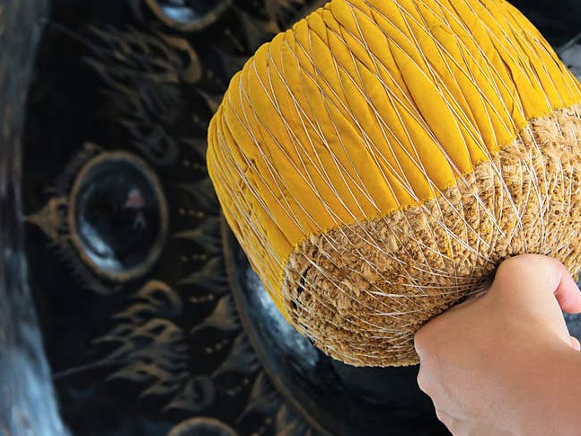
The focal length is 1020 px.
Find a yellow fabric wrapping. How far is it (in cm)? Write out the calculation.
Location: (374, 109)
Endpoints: (217, 192), (530, 25)
Size in the image = sqrt((530 - 217)**2 + (192 - 25)**2) = 355 px
Physical size ~ 17.5 cm
Distance = focal length * physical size / size in the image = 1020 * 17.5 / 355 = 50.3 cm
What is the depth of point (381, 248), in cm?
50.0
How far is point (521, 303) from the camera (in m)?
0.497
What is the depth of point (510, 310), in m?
0.497
